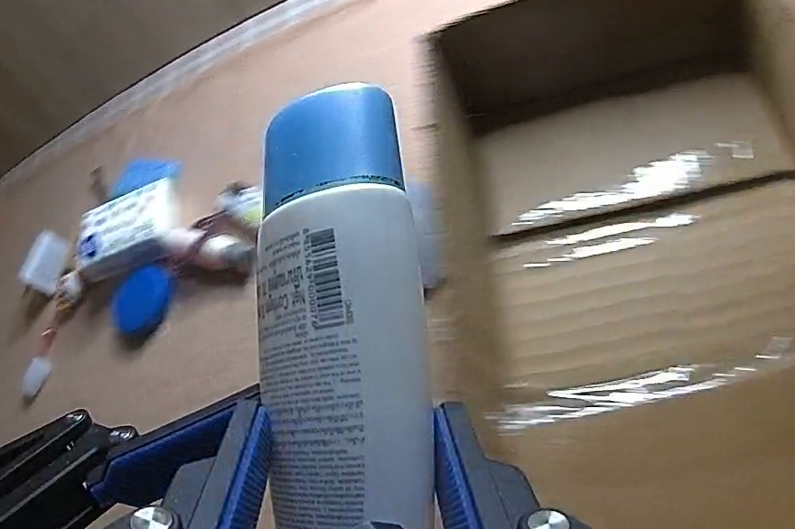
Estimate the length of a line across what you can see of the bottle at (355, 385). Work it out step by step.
Real size ≈ 3.7 cm
Opposite edges: (262, 393), (430, 379)
Apparent size = √((430 − 262)² + (393 − 379)²) = 169 px
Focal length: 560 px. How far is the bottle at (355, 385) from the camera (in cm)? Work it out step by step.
Distance from the camera = focal length × real size / apparent size = 560 × 3.7 / 169 = 12.3 cm
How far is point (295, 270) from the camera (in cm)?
12.0
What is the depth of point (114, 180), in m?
0.472
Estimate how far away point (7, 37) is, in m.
0.498
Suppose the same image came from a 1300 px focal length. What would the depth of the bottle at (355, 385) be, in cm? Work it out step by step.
Distance from the camera = focal length × real size / apparent size = 1300 × 3.7 / 169 = 28.5 cm
